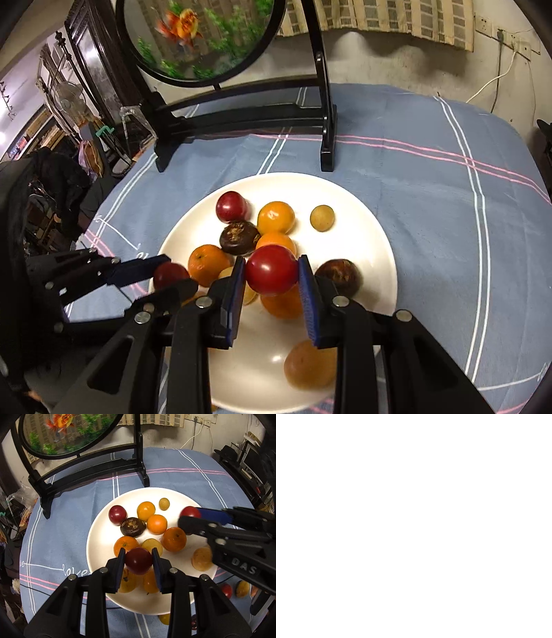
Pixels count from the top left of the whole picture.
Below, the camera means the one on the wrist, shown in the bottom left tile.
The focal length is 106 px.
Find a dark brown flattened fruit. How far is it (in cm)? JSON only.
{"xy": [133, 527], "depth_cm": 18.8}
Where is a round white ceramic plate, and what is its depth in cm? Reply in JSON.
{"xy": [174, 495], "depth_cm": 22.7}
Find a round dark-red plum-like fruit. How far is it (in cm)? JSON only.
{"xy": [138, 561], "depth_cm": 10.4}
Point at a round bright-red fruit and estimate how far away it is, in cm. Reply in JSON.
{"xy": [190, 512], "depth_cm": 12.1}
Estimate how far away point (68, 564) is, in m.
0.178
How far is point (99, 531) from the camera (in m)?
0.199
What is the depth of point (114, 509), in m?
0.198
